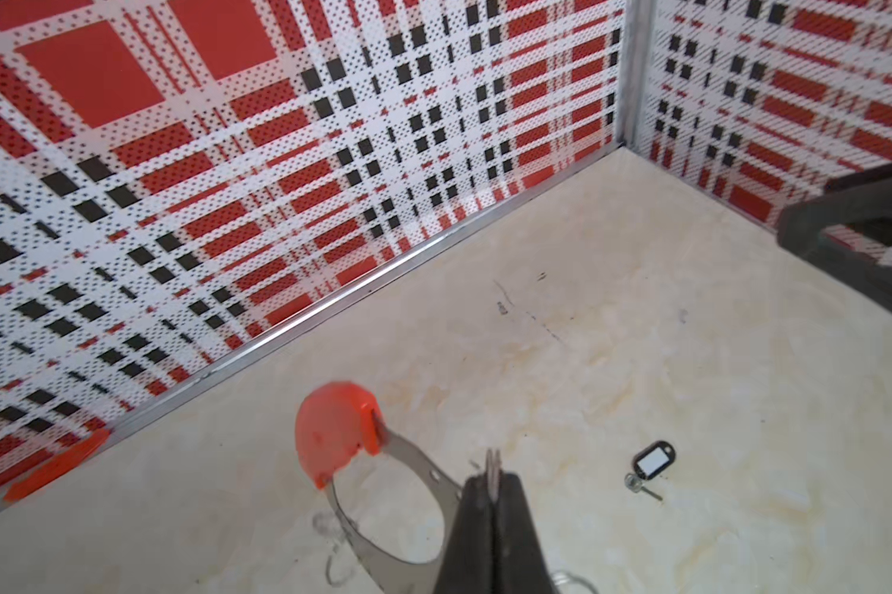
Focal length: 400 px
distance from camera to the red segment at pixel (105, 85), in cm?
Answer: 36.8cm
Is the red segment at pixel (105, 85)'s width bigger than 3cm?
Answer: yes
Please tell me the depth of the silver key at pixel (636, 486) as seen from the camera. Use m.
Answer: 0.402m
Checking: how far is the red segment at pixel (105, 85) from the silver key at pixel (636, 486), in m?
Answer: 0.618m
